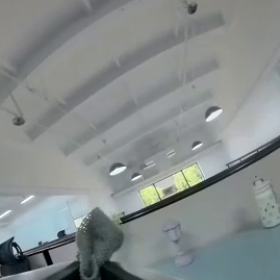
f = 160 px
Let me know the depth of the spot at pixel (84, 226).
8.8 centimeters
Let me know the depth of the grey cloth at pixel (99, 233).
8.8 centimeters
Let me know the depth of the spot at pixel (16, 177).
242.9 centimeters
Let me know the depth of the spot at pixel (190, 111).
576.1 centimeters
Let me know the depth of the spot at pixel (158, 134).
593.2 centimeters
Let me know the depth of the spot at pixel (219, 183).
67.7 centimeters
